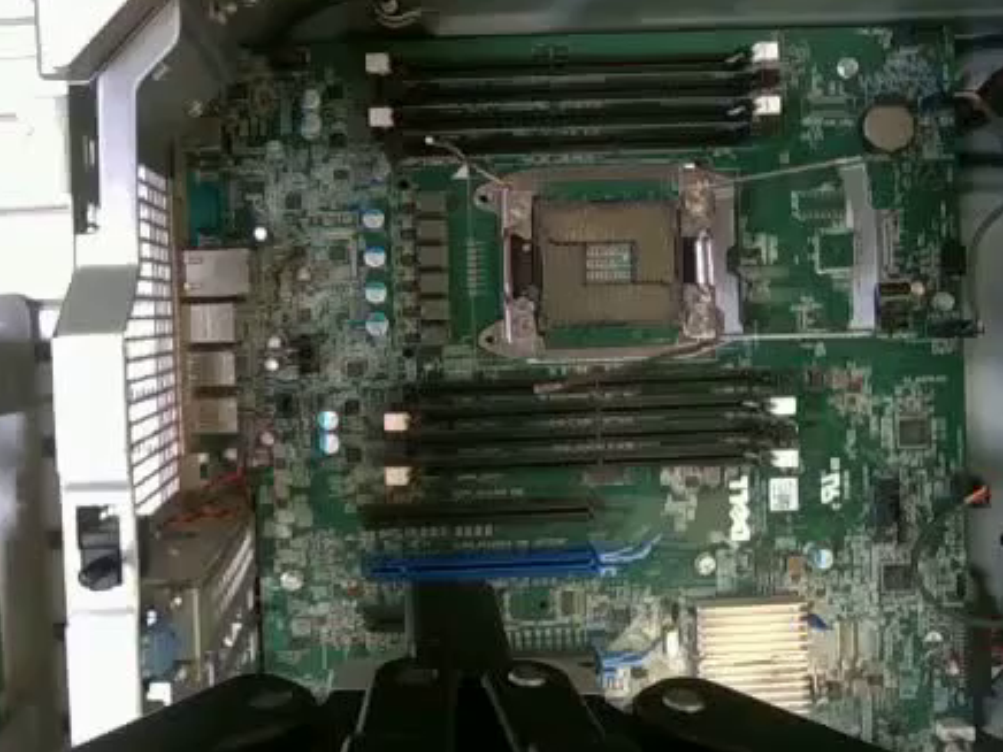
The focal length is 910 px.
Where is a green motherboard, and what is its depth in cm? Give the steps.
Pixel: (596, 336)
Opposite edges: (238, 411), (963, 400)
Size in the image = √((963 - 238)² + (411 - 400)²) = 725 px
Physical size ≈ 28.8 cm
Distance from the camera = focal length × physical size / size in the image = 910 × 28.8 / 725 = 36.1 cm
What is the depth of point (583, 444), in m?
0.358
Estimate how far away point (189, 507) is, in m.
0.319
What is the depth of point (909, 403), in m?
0.358
